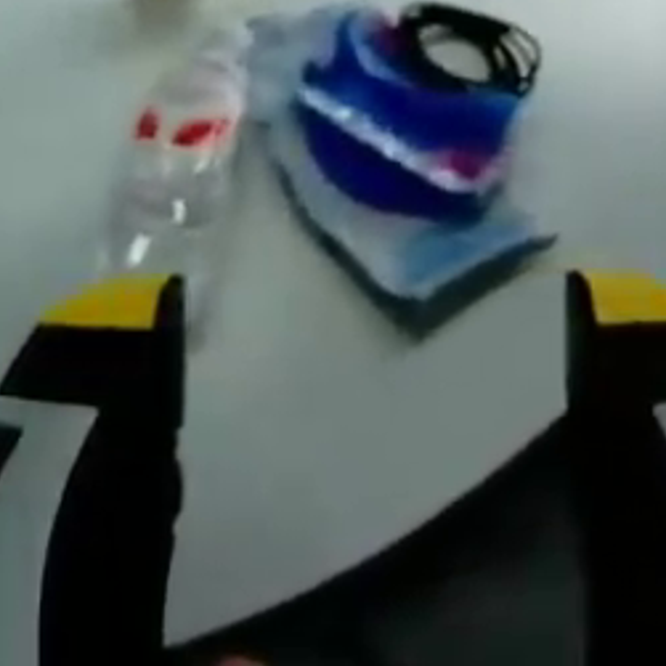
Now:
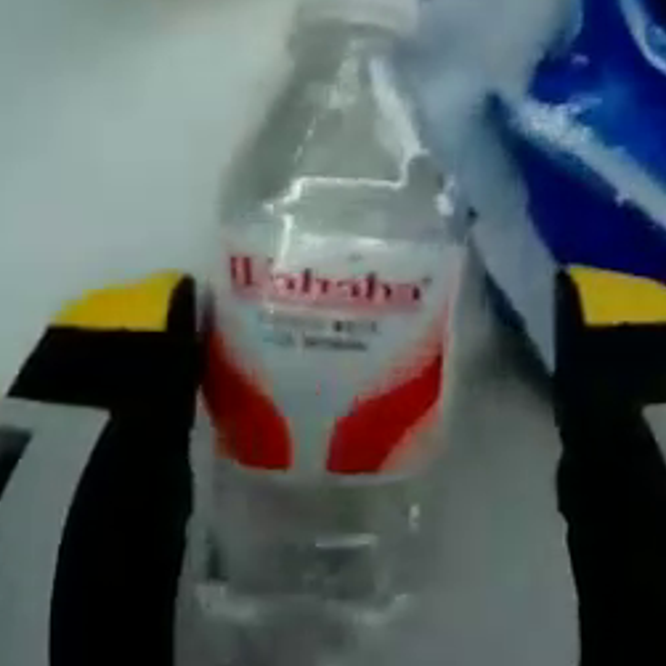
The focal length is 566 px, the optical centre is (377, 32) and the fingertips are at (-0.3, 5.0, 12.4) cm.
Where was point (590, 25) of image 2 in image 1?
[341, 57]
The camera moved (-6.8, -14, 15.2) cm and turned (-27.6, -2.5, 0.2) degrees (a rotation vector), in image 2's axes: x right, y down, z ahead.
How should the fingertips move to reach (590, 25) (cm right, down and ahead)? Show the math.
Match in image 1: (341, 57)
Lens distortion: small
With the camera's turn undone = (341, 57) rotated by (27.6, 2.5, -0.2) degrees = (363, -232)
Parallax in y = -232 - 25 = -257 px
Pixels from centre = -232 - 32 = -264 px
Depth = (focal length * move down - pixels from centre * move ahead) / parallax = (566 * (-14) - (-264) * 15.2) / (-257) = (-7924 - (-4012.8)) / (-257) = -3911.2 / (-257) = 15.2 cm
Right of the camera: about 6.0 cm
Down from the camera: about -0.2 cm
Offset = (right, down, depth) - fingertips = (6.0, -0.2, 15.2) - (-0.3, 5.0, 12.4) = (6.3, -5.2, 2.8) cm
Would the fingertips close on that exact spot? no
